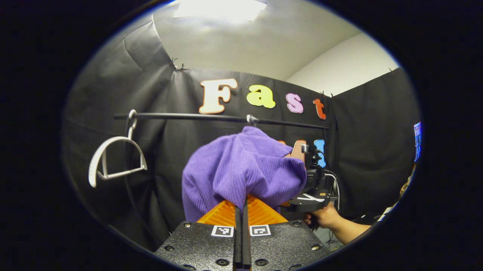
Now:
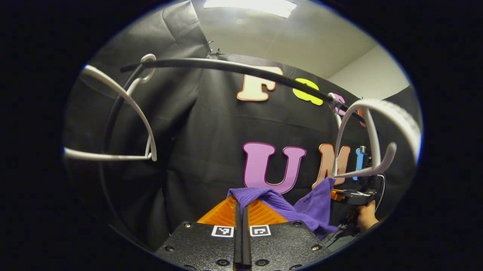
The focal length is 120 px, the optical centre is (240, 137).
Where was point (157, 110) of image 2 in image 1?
[140, 133]
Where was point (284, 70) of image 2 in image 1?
[240, 80]
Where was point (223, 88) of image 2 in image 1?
[187, 104]
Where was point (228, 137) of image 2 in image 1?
[195, 145]
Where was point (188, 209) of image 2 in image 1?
[176, 204]
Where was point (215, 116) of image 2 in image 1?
[183, 130]
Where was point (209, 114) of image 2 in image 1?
[179, 129]
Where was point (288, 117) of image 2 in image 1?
[242, 124]
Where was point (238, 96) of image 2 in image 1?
[200, 110]
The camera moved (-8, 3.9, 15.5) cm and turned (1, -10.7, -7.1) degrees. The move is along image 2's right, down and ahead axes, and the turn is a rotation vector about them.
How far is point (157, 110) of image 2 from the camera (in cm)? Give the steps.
In image 1: (140, 133)
Lens distortion: too large to triangulate
Depth ≈ 32.3 cm
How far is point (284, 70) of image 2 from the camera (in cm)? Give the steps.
In image 1: (240, 80)
Lens distortion: too large to triangulate
Depth ≈ 65.7 cm
